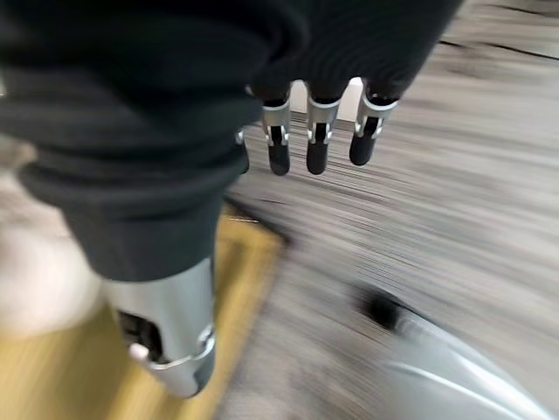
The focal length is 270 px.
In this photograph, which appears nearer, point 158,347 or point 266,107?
point 158,347

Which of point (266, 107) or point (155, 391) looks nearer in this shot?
point (266, 107)

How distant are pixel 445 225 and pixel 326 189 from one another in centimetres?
27.7

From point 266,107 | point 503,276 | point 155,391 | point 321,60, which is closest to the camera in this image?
point 321,60

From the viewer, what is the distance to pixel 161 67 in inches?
1.55

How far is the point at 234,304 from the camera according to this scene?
0.571m

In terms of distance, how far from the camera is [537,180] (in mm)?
567

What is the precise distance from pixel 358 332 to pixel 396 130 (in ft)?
1.644

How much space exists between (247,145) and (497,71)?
0.662m

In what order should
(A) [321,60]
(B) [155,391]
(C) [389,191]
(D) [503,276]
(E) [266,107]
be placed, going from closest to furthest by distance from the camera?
(A) [321,60] → (E) [266,107] → (B) [155,391] → (D) [503,276] → (C) [389,191]

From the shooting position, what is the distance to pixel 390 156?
0.685m

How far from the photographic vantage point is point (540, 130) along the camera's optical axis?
59.3cm

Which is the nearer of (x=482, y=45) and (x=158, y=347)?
(x=158, y=347)

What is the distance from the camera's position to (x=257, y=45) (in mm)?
46

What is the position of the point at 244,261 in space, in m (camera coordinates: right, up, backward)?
(-0.050, -0.082, -0.593)

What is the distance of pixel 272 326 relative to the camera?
0.658m

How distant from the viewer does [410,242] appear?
24.02 inches

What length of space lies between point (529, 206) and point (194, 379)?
2.427 ft

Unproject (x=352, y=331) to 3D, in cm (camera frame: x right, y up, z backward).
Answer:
(18.4, -23.3, -59.5)

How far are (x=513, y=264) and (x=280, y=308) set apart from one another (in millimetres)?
484

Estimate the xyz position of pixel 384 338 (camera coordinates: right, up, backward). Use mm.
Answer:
(243, -237, -570)

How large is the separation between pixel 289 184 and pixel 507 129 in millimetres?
511

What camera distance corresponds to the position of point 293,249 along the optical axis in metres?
0.700
